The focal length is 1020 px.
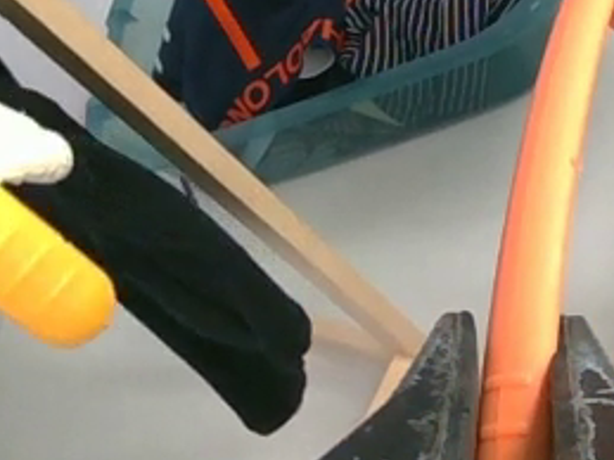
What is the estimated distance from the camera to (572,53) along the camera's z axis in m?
0.148

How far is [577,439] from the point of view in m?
0.094

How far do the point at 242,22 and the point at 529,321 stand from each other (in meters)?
0.593

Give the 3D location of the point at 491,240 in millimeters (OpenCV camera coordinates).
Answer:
(115, 7, 625)

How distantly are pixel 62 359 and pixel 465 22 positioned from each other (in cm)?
38.5

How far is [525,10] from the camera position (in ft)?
1.956

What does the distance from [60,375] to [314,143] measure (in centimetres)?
24.9

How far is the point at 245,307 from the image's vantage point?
0.314 metres

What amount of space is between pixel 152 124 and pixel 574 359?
310 mm

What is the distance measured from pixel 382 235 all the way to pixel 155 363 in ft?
0.593

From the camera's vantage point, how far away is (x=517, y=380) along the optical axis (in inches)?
4.56

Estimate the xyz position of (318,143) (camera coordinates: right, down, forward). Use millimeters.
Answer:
(11, -59, 706)

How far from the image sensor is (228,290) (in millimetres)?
304

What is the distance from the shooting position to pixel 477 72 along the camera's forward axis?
63.5 centimetres

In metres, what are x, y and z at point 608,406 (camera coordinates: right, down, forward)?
(0.031, 0.018, 0.101)

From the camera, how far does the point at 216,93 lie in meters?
0.704

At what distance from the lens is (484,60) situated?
0.624 metres
